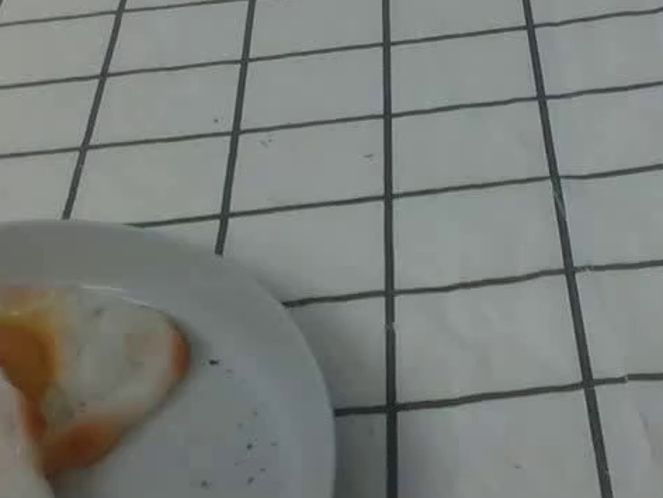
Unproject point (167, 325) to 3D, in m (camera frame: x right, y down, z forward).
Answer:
(-0.042, 0.020, 0.334)

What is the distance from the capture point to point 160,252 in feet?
1.120

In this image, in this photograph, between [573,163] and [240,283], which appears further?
[573,163]

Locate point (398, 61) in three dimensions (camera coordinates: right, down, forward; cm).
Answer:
(2.2, -6.1, 41.7)

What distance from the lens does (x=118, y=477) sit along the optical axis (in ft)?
0.999

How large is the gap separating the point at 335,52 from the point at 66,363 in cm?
15.3

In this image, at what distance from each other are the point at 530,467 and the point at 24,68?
0.248m

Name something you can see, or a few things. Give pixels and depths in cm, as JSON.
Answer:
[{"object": "grey plate", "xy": [224, 452], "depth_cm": 30.5}]

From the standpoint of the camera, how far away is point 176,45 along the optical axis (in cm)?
44.6

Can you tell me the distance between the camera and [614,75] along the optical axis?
1.287 ft

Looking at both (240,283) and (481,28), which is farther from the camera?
(481,28)

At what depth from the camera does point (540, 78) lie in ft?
1.304

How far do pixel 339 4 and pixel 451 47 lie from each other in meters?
0.051

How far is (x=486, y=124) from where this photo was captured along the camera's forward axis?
384 mm

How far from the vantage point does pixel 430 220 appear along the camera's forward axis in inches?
14.04

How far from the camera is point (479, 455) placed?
0.963ft

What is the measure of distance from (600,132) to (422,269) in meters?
0.074

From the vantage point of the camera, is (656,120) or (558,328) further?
(656,120)
